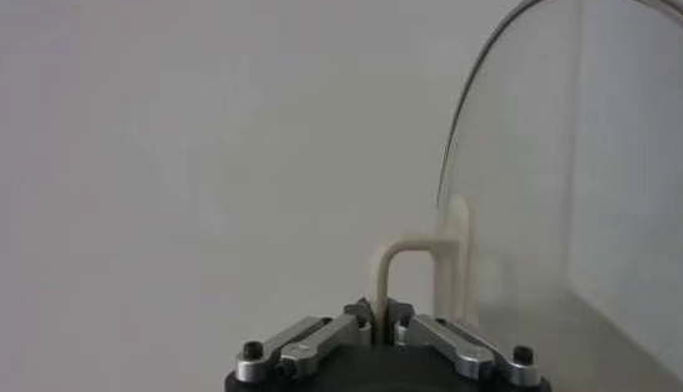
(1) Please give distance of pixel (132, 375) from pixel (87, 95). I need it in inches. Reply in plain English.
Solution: Pixel (132, 375) and pixel (87, 95) are 13.9 in apart.
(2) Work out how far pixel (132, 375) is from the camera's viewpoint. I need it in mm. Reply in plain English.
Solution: The camera is separated from pixel (132, 375) by 529 mm.
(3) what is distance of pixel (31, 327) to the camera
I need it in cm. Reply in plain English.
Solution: The distance between the lens and pixel (31, 327) is 53.7 cm.
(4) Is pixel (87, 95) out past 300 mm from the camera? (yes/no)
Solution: Yes.
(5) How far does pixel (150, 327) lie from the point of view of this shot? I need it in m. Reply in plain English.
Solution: Seen from the camera, pixel (150, 327) lies at a depth of 0.523 m.
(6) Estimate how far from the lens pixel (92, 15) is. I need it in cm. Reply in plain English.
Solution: Seen from the camera, pixel (92, 15) lies at a depth of 50.2 cm.
